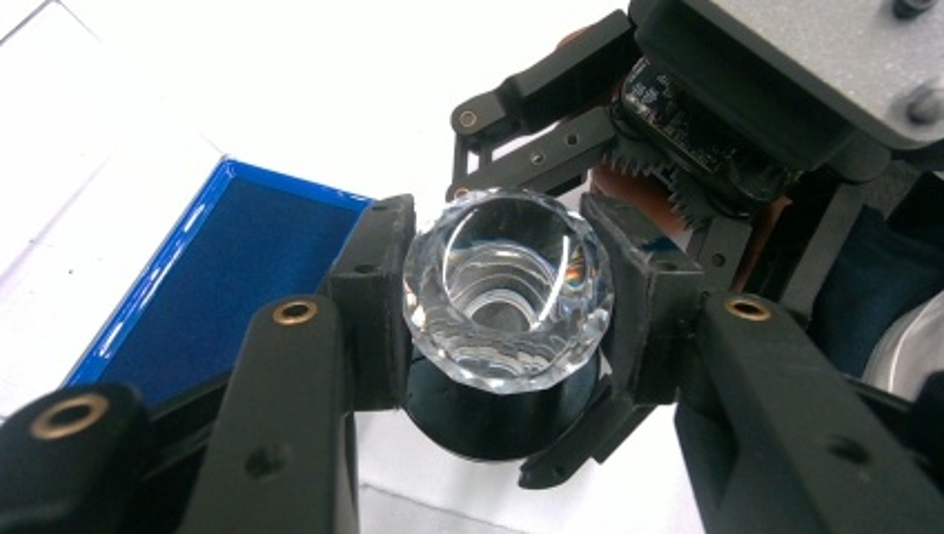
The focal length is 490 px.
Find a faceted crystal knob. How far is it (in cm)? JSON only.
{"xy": [506, 268], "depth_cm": 10.0}
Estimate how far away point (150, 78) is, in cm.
28.4
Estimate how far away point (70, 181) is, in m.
0.250
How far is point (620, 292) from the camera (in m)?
0.089
